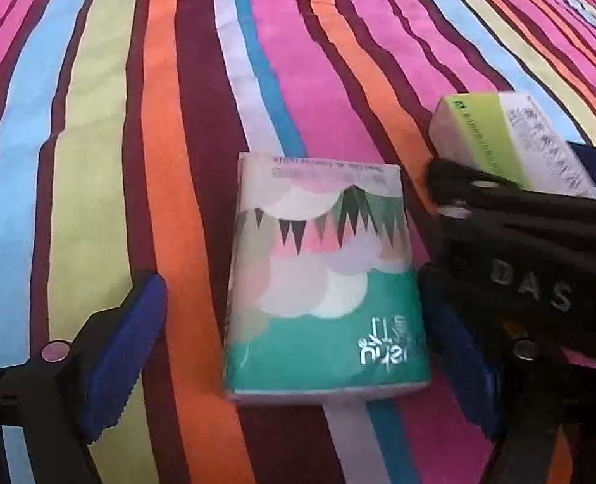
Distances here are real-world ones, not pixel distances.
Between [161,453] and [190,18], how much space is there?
20.4 centimetres

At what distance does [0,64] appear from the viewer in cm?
15.2

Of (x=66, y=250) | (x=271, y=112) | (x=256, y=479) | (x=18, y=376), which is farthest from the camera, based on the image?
(x=271, y=112)

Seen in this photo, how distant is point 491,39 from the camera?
0.214 meters

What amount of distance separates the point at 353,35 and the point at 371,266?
0.479 feet

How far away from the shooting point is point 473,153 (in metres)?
0.129

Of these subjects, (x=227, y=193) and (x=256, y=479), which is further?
(x=227, y=193)

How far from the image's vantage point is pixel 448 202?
5.06 inches

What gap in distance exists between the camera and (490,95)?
14.1 cm

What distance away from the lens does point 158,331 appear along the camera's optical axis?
10.4 centimetres

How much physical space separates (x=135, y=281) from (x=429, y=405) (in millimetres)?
93

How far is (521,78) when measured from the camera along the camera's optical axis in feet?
0.634

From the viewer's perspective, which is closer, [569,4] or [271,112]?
[271,112]

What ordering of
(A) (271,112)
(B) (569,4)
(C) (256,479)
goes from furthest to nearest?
(B) (569,4) → (A) (271,112) → (C) (256,479)

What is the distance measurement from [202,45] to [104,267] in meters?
0.120

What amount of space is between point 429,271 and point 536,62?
0.674 ft

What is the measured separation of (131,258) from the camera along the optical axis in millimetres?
117

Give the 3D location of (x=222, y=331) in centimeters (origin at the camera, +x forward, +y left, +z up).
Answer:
(11.1, 2.2, -2.7)

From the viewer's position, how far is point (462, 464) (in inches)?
3.82

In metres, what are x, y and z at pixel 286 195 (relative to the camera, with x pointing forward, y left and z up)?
(0.110, 0.003, 0.013)

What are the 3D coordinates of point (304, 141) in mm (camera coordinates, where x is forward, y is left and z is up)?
(147, -3, 39)

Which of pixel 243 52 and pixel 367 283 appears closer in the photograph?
pixel 367 283

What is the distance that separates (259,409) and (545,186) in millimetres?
117
